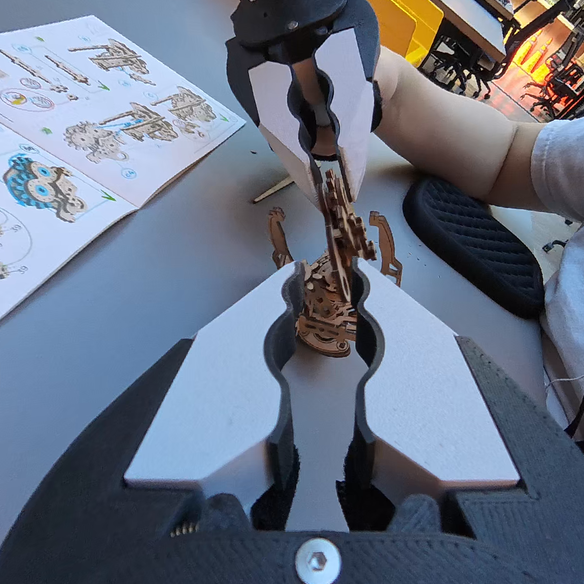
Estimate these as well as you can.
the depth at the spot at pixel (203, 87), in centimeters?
34.3
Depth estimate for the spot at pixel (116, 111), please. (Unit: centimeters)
27.5
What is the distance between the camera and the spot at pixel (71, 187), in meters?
0.219
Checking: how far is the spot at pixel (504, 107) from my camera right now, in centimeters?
452.4
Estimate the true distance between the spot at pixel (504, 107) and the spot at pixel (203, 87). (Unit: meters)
5.435
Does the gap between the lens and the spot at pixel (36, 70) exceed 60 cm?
Nope.
